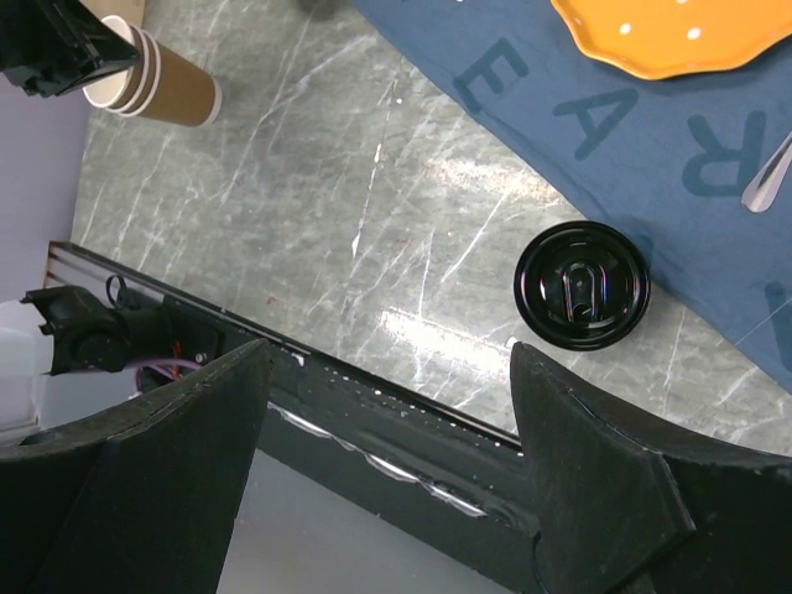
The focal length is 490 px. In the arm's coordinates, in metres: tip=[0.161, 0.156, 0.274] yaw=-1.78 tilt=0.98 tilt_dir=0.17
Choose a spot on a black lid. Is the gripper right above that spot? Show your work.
Black lid: pixel (582, 277)
Going straight down, the gripper lands at: (559, 320)
Error right in the image: about 0.015 m
Error up in the image: about 0.031 m
Image right, in the arm's axes = (cos(yaw), sin(yaw)) = (cos(-1.78), sin(-1.78)) = (-0.208, -0.978)
Image up, in the arm's axes = (-sin(yaw), cos(yaw)) = (0.978, -0.208)
Move = error right * image right + error up * image up = 0.015 * (-0.208, -0.978) + 0.031 * (0.978, -0.208) = (0.027, -0.021) m
New position = tip + move = (0.161, 0.156) + (0.027, -0.021) = (0.188, 0.135) m
Length of the move = sqrt(0.027^2 + (-0.021)^2) = 0.034 m
Lined up (within 0.02 m)? 0.034 >= 0.02, so no
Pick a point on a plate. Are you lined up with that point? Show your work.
Plate: pixel (656, 40)
Going straight down, the gripper lands at: (559, 320)
Error right in the image: about 0.064 m
Error up in the image: about 0.200 m
Image right, in the arm's axes = (cos(yaw), sin(yaw)) = (cos(-1.78), sin(-1.78)) = (-0.208, -0.978)
Image up, in the arm's axes = (-sin(yaw), cos(yaw)) = (0.978, -0.208)
Move = error right * image right + error up * image up = 0.064 * (-0.208, -0.978) + 0.200 * (0.978, -0.208) = (0.182, -0.104) m
New position = tip + move = (0.161, 0.156) + (0.182, -0.104) = (0.343, 0.052) m
Length of the move = sqrt(0.182^2 + (-0.104)^2) = 0.210 m
Lined up (within 0.02 m)? 0.210 >= 0.02, so no
